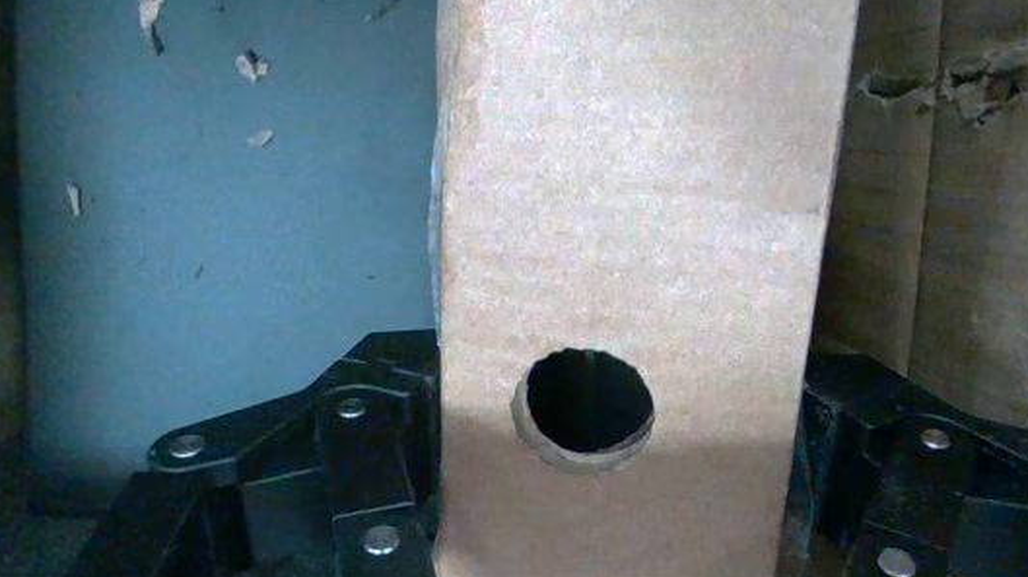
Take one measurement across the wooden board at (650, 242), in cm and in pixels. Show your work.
True size ≈ 5.2 cm
Edge pixels: (440, 235), (819, 249)
Size in pixels = √((819 − 440)² + (249 − 235)²) = 379 px
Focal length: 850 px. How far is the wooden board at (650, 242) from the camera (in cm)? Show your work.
Distance = focal length × true size ÷ size in pixels = 850 × 5.2 ÷ 379 = 11.7 cm
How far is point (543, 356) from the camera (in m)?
0.121
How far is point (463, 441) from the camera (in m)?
0.123
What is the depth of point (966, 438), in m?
0.110
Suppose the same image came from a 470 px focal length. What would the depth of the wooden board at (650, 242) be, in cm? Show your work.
Distance = focal length × true size ÷ size in pixels = 470 × 5.2 ÷ 379 = 6.4 cm
